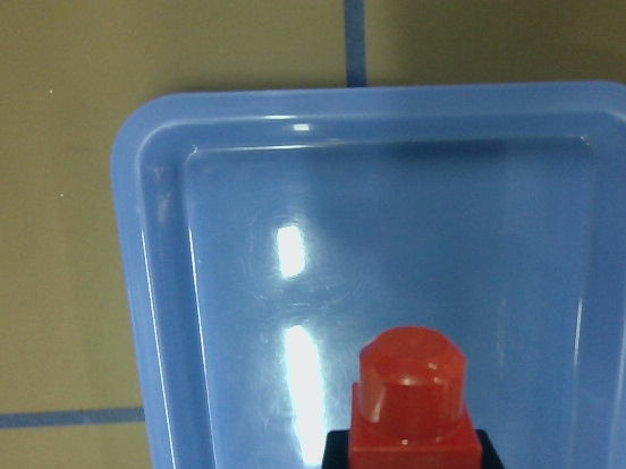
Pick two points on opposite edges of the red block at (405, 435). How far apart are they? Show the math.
Physical size ~ 3.1 cm
Edge pixels: (349, 435), (475, 435)
Size in the image = 475 - 349 = 126 px
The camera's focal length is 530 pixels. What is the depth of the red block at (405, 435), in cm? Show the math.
Distance = focal length * physical size / size in the image = 530 * 3.1 / 126 = 13.0 cm
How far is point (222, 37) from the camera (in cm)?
26.1
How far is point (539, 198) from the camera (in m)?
0.282
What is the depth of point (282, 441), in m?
0.316
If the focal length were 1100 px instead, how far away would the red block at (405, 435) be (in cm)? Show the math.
Distance = focal length * physical size / size in the image = 1100 * 3.1 / 126 = 27.1 cm
